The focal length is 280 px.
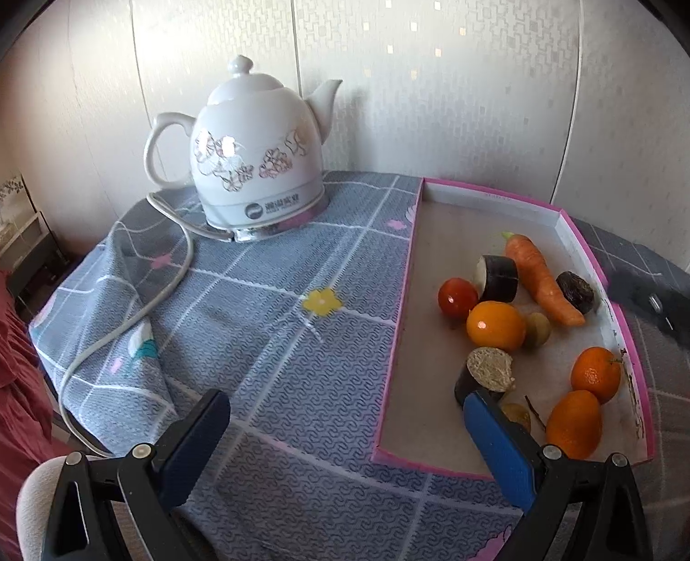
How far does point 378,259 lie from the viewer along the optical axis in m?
0.241

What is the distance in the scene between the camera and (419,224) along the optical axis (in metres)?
0.279

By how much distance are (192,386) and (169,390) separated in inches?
0.73

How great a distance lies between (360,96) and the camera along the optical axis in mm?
336

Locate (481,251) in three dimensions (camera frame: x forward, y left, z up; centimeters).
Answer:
(24.4, -12.9, 3.0)

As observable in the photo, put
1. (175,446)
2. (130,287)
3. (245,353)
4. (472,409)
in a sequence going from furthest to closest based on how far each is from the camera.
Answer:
(130,287), (245,353), (472,409), (175,446)

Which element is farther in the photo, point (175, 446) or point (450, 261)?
point (450, 261)

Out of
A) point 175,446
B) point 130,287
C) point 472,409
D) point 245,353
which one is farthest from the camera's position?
point 130,287

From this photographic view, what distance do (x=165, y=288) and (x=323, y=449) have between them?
202 mm

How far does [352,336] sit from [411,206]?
0.632 ft

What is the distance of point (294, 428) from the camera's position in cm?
13.6

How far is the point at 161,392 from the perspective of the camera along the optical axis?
13.3 cm

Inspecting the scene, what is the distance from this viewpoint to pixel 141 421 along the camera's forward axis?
113 millimetres

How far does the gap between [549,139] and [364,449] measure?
422 millimetres

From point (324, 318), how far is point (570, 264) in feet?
0.855

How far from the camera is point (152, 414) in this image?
0.117m

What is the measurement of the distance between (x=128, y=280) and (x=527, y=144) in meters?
0.503

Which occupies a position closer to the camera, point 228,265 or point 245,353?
point 245,353

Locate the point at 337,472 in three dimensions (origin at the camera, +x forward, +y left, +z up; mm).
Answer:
(117, 4, -96)

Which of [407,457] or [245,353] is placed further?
[245,353]

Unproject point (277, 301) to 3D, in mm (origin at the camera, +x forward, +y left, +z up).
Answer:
(208, 51, -16)

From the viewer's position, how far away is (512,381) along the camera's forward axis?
121 mm

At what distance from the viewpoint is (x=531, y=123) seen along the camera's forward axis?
0.892ft
